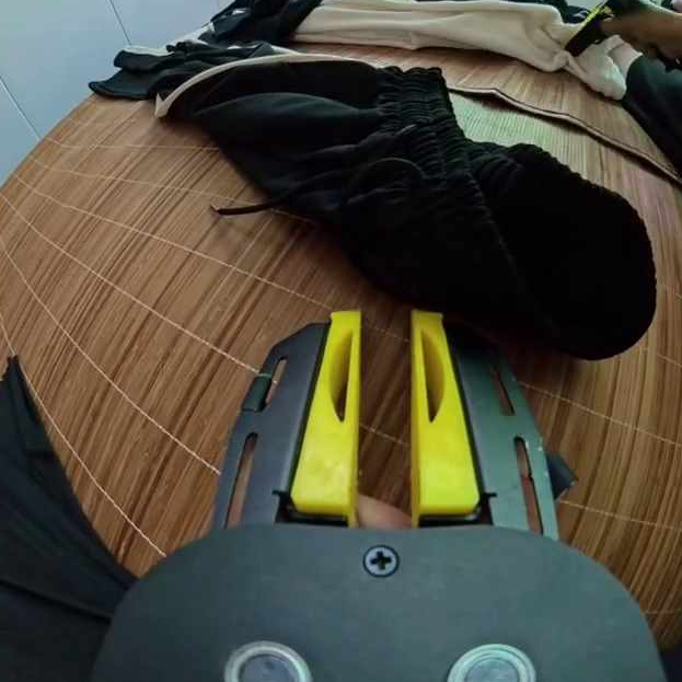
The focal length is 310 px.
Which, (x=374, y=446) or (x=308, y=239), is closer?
(x=374, y=446)

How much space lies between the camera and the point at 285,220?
221mm

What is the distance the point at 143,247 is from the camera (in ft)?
0.781

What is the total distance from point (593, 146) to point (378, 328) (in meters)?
0.307

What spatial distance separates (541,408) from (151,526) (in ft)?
0.805

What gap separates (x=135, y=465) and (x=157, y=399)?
48 millimetres

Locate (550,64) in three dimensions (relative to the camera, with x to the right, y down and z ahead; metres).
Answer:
(0.286, -0.396, 0.257)

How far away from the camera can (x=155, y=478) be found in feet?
0.550

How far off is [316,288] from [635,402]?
22.1 centimetres

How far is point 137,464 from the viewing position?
17.2 centimetres

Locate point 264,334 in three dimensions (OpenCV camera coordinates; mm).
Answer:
(-48, -4, 191)

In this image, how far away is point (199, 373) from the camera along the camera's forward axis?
0.617 ft

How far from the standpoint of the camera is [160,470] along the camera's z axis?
0.556 ft

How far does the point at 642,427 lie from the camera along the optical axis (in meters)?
0.129

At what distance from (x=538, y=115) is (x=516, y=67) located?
15.0 cm

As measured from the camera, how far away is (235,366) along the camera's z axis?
0.611ft

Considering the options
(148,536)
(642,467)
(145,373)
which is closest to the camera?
(642,467)

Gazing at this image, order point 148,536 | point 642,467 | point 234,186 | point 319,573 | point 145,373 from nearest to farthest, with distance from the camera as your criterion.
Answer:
point 319,573 < point 642,467 < point 148,536 < point 145,373 < point 234,186

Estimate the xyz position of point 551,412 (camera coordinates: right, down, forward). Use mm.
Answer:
(117, 42, 145)

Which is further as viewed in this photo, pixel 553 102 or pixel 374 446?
pixel 553 102

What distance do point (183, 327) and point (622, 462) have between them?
0.297 m

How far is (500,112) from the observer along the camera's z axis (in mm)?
238

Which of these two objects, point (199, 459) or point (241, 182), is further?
point (241, 182)
